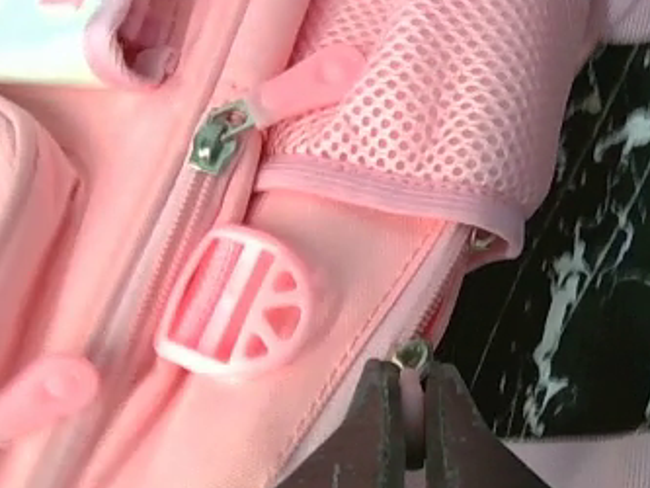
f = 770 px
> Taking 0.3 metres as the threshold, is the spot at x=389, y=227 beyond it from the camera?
No
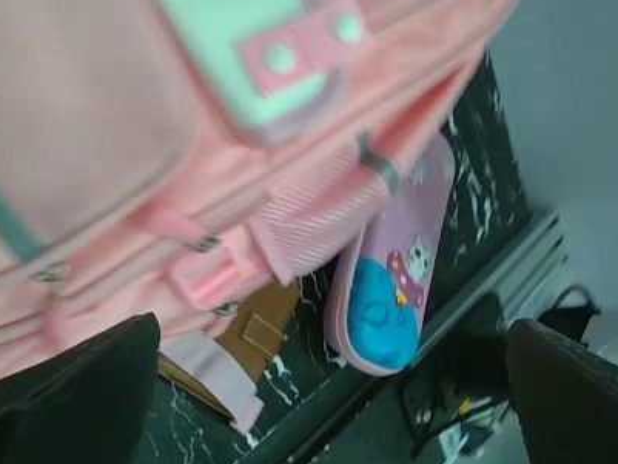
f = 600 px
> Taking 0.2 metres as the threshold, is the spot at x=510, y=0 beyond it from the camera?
Yes
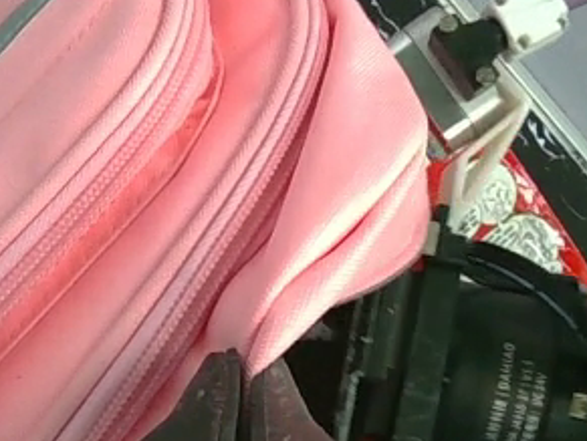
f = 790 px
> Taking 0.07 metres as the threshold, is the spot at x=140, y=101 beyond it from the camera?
Yes
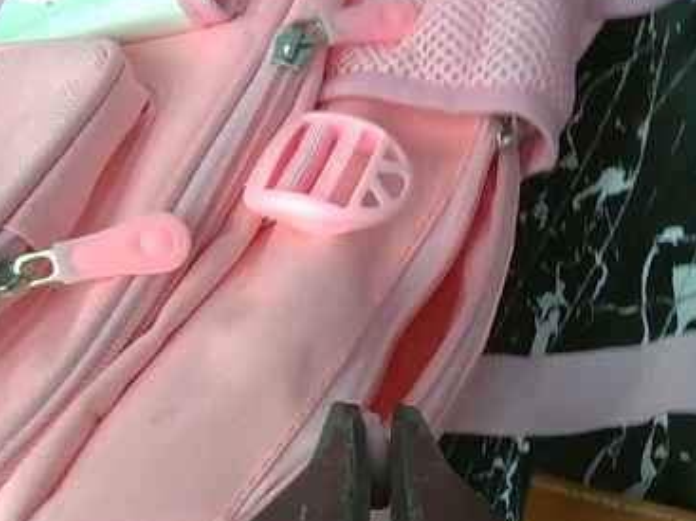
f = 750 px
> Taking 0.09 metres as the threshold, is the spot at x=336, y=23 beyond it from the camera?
Yes
